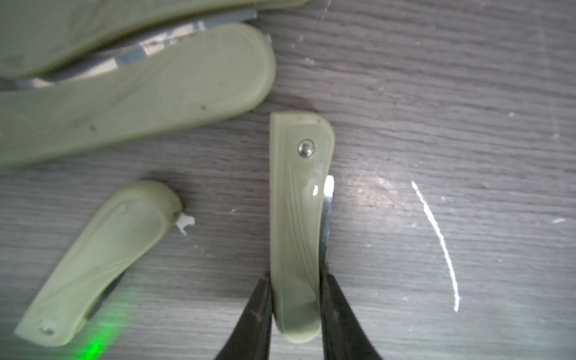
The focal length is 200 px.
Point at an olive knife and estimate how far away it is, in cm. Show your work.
Position in the image: (297, 202)
Endpoints: (301, 343), (302, 111)
Size in pixels = √((302 − 301)² + (343 − 111)²) = 232 px
Actual size ≈ 8.8 cm
Depth = focal length × actual size / size in pixels = 200 × 8.8 / 232 = 7.6 cm
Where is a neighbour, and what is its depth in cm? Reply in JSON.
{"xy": [100, 262], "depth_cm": 7.6}
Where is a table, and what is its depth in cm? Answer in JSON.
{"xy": [436, 93], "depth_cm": 6.9}
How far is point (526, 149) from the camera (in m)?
0.076
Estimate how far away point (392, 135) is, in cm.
7.3
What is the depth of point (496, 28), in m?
0.063
